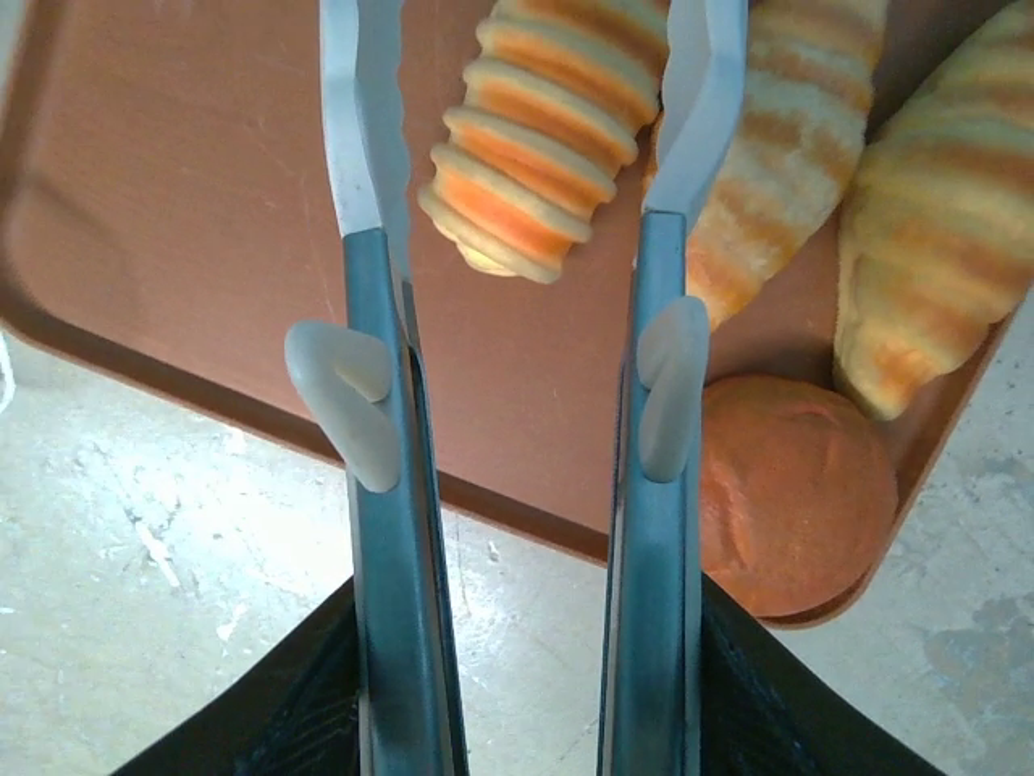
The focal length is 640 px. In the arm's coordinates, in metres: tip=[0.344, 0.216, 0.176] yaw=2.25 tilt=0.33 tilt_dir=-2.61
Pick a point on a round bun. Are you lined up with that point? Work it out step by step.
Round bun: at (792, 493)
Where the gripper would land: (508, 402)
Gap right in the picture ≈ 0.097 m
Gap up in the picture ≈ -0.026 m
Picture right, in the arm's axes = (cos(yaw), sin(yaw)) = (cos(2.25), sin(2.25)) = (-0.628, 0.778)
Picture up, in the arm's axes = (-sin(yaw), cos(yaw)) = (-0.778, -0.628)
Move = gap right × picture right + gap up × picture up = 0.097 × (-0.628, 0.778) + (-0.026) × (-0.778, -0.628) = (-0.041, 0.092) m
New position = tip + move = (0.344, 0.216) + (-0.041, 0.092) = (0.303, 0.308) m
Distance to move = √((-0.041)² + 0.092²) = 0.101 m
Lined up (within 0.02 m)? 0.101 ≥ 0.02, so no
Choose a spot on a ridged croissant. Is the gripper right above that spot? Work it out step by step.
Ridged croissant: at (542, 146)
Where the gripper would land: (508, 402)
Gap right in the picture ≈ 0.011 m
Gap up in the picture ≈ 0.090 m
Picture right, in the arm's axes = (cos(yaw), sin(yaw)) = (cos(2.25), sin(2.25)) = (-0.628, 0.778)
Picture up, in the arm's axes = (-sin(yaw), cos(yaw)) = (-0.778, -0.628)
Move = gap right × picture right + gap up × picture up = 0.011 × (-0.628, 0.778) + 0.090 × (-0.778, -0.628) = (-0.077, -0.048) m
New position = tip + move = (0.344, 0.216) + (-0.077, -0.048) = (0.267, 0.168) m
Distance to move = √((-0.077)² + (-0.048)²) = 0.091 m
Lined up (within 0.02 m)? 0.091 ≥ 0.02, so no
